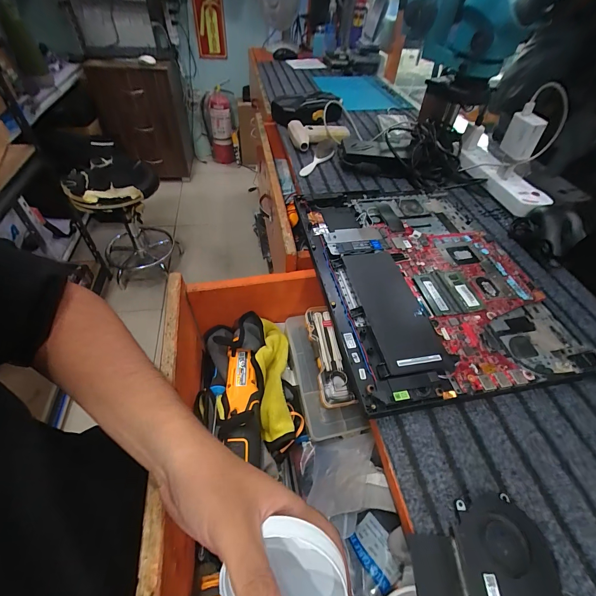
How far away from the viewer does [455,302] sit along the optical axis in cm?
38.8

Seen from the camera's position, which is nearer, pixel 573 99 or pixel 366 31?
pixel 573 99

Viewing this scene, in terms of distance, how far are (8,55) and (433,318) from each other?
2038mm

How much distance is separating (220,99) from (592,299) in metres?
2.233

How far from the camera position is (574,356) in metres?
0.350

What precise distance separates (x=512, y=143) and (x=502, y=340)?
39.3cm

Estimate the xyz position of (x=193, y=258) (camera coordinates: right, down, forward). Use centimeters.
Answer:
(-67.0, -25.4, 195.6)

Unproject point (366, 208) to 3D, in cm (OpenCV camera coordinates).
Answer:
(11.9, -15.6, 53.4)

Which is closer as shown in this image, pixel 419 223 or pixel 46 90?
pixel 419 223

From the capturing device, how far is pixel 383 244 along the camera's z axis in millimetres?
464

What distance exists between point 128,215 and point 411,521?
136.3 cm

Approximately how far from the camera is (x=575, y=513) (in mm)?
263

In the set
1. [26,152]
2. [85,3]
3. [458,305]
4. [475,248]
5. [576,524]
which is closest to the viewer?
[576,524]

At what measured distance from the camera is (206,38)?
1.997 meters

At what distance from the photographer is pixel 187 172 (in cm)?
204.7

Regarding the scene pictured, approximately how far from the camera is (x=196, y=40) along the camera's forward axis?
191.5 centimetres

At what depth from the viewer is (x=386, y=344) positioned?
34.3 centimetres

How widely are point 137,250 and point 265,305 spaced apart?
121.5cm

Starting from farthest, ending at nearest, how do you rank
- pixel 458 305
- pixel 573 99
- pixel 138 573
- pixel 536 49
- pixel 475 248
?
pixel 536 49
pixel 573 99
pixel 475 248
pixel 458 305
pixel 138 573

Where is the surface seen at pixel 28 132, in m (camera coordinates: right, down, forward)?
(-0.849, -0.523, 0.965)

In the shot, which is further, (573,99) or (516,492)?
(573,99)

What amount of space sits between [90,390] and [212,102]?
225.5 centimetres

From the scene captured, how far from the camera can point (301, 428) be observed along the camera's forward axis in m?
0.442
